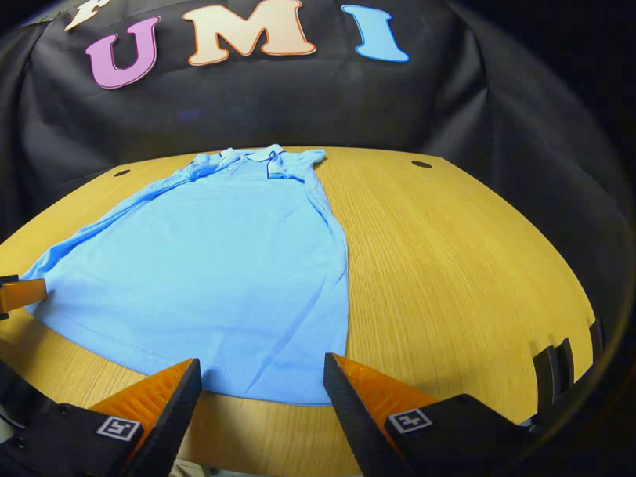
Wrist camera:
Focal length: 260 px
1. Which has the larger depth value, point <88, 290> or point <368, 407>?
Point <88, 290>.
2. Estimate the distance between the camera and point <117, 409>. Round it. Don't use digits.
Six centimetres.
3. Where along the depth axis is point <430, 316>, counting from the camera? Round it. Don't use digits.
Nineteen centimetres.
4. How much is the distance from point <453, 211> to point <430, 316>? Round it. Don't use digits.
Twenty-five centimetres.
5. How far is point <312, 400> located from point <117, 409>? Round it. Don't use digits.
Twelve centimetres.
6. between point <453, 211> and point <312, 400> which is further from camera
Point <453, 211>.
7. Say the depth of point <417, 211>. Round it. Don't use digits.
Thirty-six centimetres.
